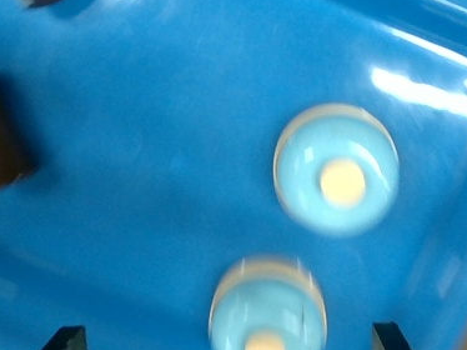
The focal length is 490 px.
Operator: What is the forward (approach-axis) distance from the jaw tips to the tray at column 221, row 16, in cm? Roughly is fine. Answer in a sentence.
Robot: To be level with the tray at column 221, row 16, the gripper must still advance 10 cm.
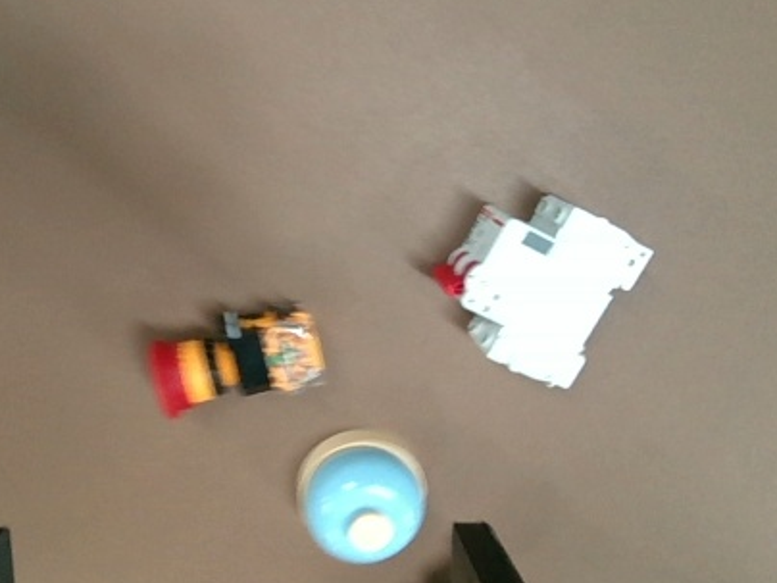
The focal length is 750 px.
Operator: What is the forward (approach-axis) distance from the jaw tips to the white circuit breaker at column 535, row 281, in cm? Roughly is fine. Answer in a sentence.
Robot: To be level with the white circuit breaker at column 535, row 281, the gripper must still advance 17 cm.
